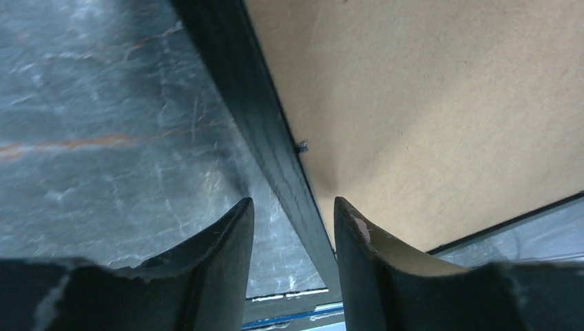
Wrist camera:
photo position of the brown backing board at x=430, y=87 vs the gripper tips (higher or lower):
higher
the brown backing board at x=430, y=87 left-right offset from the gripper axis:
right 0.061 m
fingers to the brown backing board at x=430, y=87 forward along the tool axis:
0.028 m
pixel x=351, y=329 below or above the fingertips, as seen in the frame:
below
